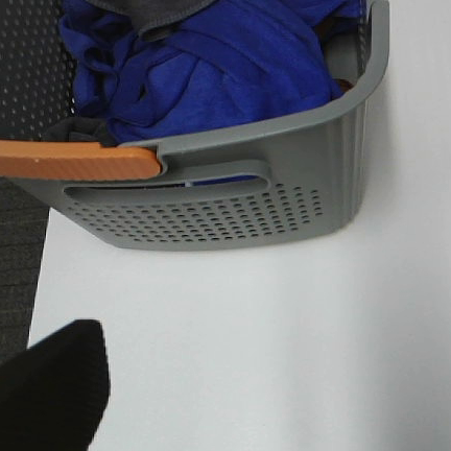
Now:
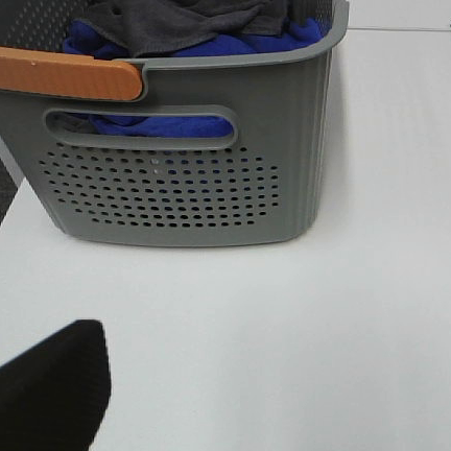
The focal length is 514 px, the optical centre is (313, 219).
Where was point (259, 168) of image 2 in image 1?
[298, 194]
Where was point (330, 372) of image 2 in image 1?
[388, 378]
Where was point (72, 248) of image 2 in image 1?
[120, 256]
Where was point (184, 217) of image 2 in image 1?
[225, 233]
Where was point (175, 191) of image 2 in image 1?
[213, 219]
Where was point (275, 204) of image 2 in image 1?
[318, 213]
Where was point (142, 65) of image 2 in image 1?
[156, 147]
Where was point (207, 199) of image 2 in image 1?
[246, 220]
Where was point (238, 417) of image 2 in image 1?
[304, 429]
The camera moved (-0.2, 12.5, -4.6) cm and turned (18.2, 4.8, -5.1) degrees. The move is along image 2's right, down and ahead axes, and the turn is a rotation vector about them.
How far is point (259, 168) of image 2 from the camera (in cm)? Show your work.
Same point in image 1: (298, 194)
Lens distortion: small
With the camera's turn undone = (298, 194) rotated by (-18.2, -4.8, 5.1) degrees = (248, 358)
Disparity in y = 358 - 168 = 190 px
Pixels from centre = 358 - 219 = 139 px
Depth = (focal length · move down - pixels from centre · move ahead) / disparity = (514 · 12.5 - 139 · (-4.6)) / 190 = (6425 - (-639.4)) / 190 = 7064.4 / 190 = 37.2 cm
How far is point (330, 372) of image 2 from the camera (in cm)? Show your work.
Same point in image 1: (388, 378)
Lens distortion: small
With the camera's turn undone = (388, 378) rotated by (-18.2, -4.8, 5.1) degrees = (328, 587)
Disparity in y = 587 - 372 = 215 px
Pixels from centre = 587 - 219 = 368 px
Depth = (focal length · move down - pixels from centre · move ahead) / disparity = (514 · 12.5 - 368 · (-4.6)) / 215 = (6425 - (-1692.8)) / 215 = 8117.8 / 215 = 37.8 cm
